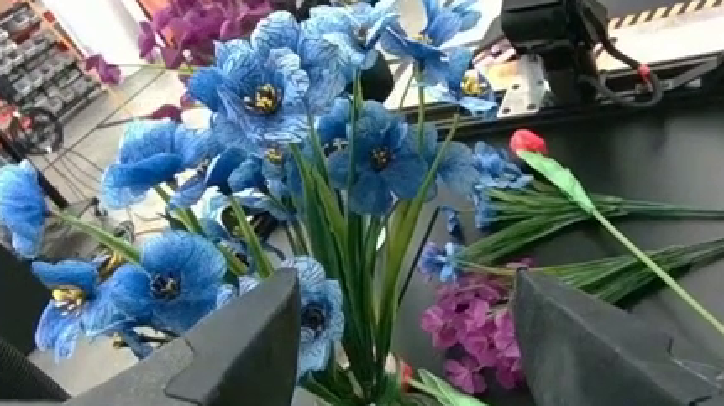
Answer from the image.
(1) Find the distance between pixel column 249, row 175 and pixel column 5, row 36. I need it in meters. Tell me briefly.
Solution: approx 5.549 m
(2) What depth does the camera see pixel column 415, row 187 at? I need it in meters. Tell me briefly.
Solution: Depth: 0.196 m.
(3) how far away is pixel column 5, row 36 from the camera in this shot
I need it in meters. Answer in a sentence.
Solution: It's about 4.603 m away.
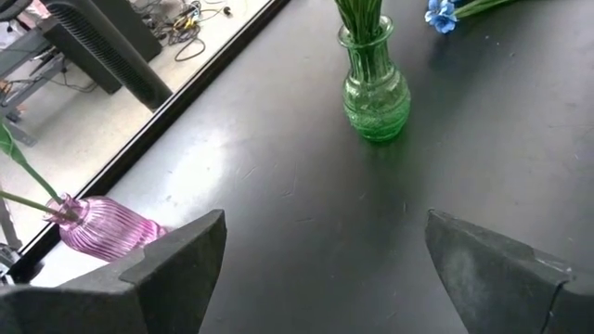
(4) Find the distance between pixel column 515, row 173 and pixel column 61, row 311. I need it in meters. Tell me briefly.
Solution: approx 0.341 m
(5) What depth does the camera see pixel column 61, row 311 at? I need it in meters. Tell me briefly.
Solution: Depth: 0.041 m.
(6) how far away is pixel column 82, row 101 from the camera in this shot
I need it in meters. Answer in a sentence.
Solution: It's about 2.550 m away.
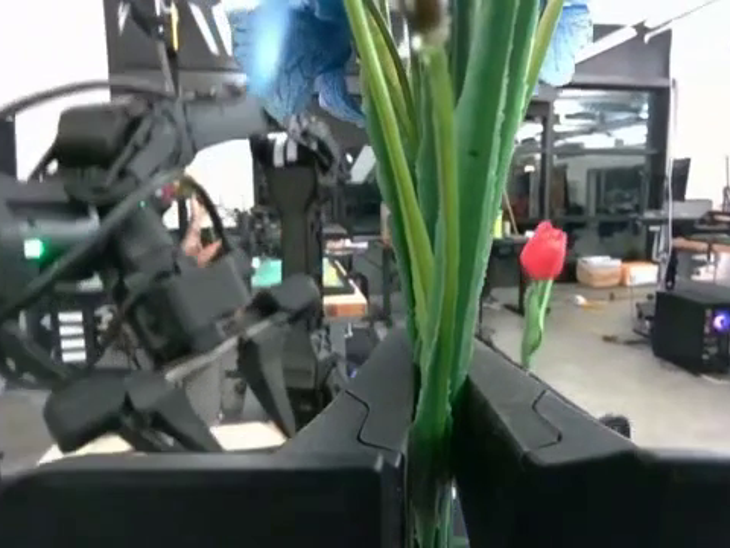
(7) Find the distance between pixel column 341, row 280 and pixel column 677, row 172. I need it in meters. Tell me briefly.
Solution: approx 3.175 m
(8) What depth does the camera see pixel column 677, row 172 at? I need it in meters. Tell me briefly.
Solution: Depth: 3.706 m.
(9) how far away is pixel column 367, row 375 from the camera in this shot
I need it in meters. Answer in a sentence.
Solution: It's about 0.081 m away.
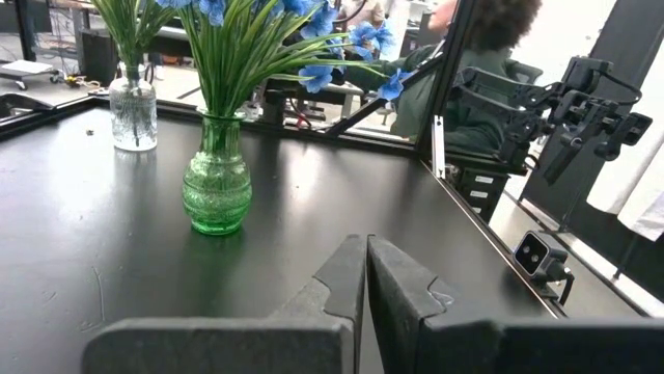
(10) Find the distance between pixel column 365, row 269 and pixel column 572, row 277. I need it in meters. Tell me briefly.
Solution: approx 0.415 m
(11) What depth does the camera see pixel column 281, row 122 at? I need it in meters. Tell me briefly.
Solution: Depth: 0.748 m.
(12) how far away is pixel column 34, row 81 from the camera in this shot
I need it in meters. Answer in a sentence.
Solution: It's about 3.283 m away.
